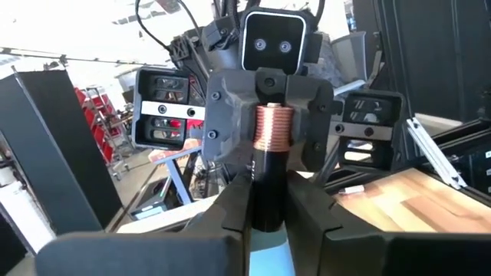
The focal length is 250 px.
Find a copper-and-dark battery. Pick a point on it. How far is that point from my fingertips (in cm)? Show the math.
Where the fingertips would meet: at (270, 183), depth ≈ 11.0 cm
Copper-and-dark battery: at (273, 114), depth ≈ 8.8 cm
Forward = object depth - fingertip depth = 8.8 - 11.0 = -2.2 cm
Right of the fingertips ≈ -0.1 cm
Down from the fingertips ≈ -2.8 cm
Straight-line distance = √(forward² + right² + down²) = √((-2.2)² + (-0.1)² + (-2.8)²) = 3.6 cm
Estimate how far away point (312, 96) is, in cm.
14.4
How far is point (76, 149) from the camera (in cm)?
274.1
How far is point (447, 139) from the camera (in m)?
0.571
